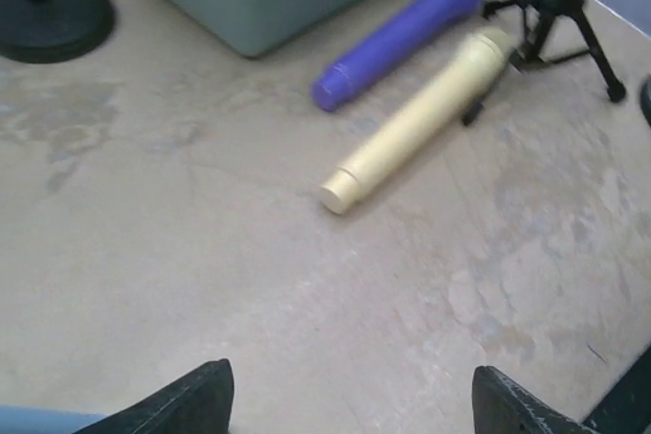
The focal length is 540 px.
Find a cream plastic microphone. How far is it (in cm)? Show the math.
Position in the image: (436, 107)
Opposite edges: (403, 106), (432, 136)
Apparent size = sqrt((432 - 403)**2 + (136 - 106)**2) = 42 px
True size ~ 3.3 cm
Distance from the camera = focal length * true size / apparent size = 540 * 3.3 / 42 = 42.4 cm
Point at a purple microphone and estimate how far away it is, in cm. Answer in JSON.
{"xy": [358, 63], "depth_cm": 45.2}
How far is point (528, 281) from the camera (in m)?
0.41
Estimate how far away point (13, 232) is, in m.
0.37
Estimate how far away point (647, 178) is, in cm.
47.7
